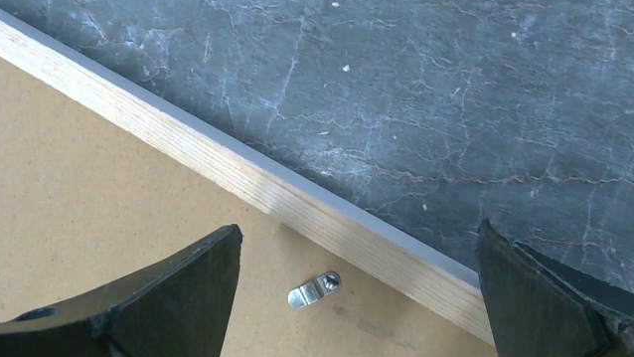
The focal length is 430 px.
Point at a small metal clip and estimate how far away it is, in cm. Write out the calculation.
Pixel: (321, 285)
Edges: (289, 304), (338, 276)
Span in the image = sqrt((338 - 289)^2 + (304 - 276)^2) = 56 px
Real span ≈ 2.5 cm
Depth = focal length * real span / span in the image = 430 * 2.5 / 56 = 19.2 cm
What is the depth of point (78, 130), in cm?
20.2
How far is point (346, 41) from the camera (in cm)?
17.0
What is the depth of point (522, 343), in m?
0.106
